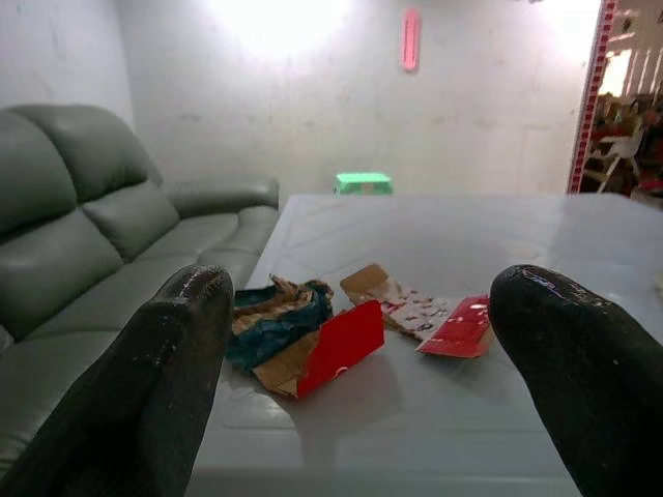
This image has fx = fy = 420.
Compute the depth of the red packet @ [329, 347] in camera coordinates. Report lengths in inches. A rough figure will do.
13 in

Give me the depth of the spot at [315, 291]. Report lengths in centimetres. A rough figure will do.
42 cm

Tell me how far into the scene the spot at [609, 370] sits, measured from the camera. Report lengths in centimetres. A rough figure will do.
7 cm

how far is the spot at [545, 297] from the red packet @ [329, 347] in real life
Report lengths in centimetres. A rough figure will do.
27 cm

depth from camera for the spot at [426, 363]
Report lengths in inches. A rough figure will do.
15 in

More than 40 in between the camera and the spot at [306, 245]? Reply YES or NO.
NO

